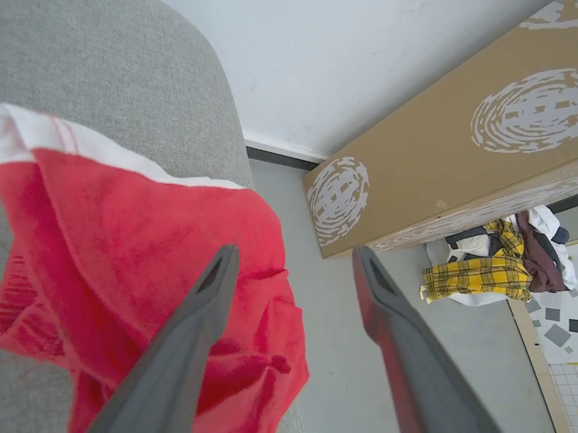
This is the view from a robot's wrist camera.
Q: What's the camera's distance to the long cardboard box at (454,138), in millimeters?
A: 548 millimeters.
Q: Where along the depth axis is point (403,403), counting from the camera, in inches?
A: Maybe 2.4 inches.
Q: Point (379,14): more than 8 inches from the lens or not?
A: Yes
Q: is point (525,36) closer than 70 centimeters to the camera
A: Yes
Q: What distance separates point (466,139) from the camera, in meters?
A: Point (466,139) sits about 0.530 meters away.
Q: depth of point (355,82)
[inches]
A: Roughly 23.8 inches.
